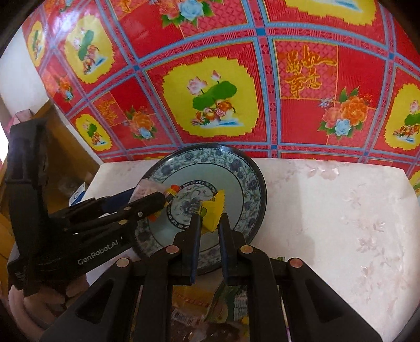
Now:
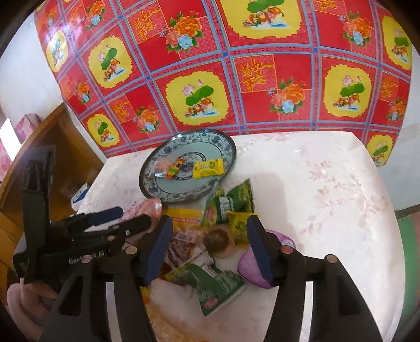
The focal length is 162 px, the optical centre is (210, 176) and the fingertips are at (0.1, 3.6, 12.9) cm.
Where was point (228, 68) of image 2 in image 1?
[264, 55]
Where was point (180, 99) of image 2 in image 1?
[184, 100]
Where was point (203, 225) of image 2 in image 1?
[208, 320]
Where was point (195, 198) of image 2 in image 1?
[201, 272]
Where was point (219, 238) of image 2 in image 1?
[227, 333]
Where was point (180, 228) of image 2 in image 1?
[178, 305]
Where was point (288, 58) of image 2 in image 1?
[357, 57]
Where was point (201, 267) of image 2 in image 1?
out of view
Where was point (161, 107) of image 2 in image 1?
[157, 110]
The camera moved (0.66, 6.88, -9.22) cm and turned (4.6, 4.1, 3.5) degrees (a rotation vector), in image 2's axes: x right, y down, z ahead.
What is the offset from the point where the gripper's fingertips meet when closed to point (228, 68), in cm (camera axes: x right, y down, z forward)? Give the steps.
In image 1: (264, 55)
Lens distortion: too large to triangulate
Depth by eye: about 21.8 cm
Right of the camera: about 2.8 cm
Down from the camera: about -17.5 cm
Offset = (right, down, depth) - fingertips = (2.8, -17.5, 21.8) - (0.1, 3.6, 12.9) = (2.7, -21.1, 8.9) cm
Is that point where the fingertips would close? no
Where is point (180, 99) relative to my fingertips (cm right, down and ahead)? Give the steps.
In image 1: (184, 100)
Lens distortion: too large to triangulate
Depth by eye: about 27.9 cm
Right of the camera: about -5.7 cm
Down from the camera: about -14.5 cm
Offset = (right, down, depth) - fingertips = (-5.7, -14.5, 27.9) - (0.1, 3.6, 12.9) = (-5.8, -18.1, 15.0) cm
Is that point where the fingertips would close? no
